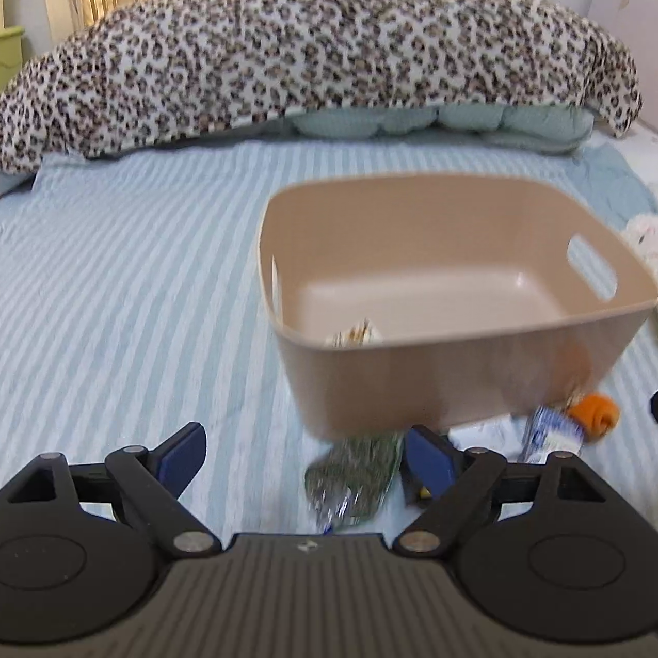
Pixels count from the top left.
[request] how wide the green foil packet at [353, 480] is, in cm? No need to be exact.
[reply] 6 cm.
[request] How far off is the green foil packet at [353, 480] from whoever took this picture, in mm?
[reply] 224 mm.
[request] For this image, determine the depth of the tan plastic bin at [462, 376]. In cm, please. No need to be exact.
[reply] 22 cm.
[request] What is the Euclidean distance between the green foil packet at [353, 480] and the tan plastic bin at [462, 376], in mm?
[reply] 91 mm.
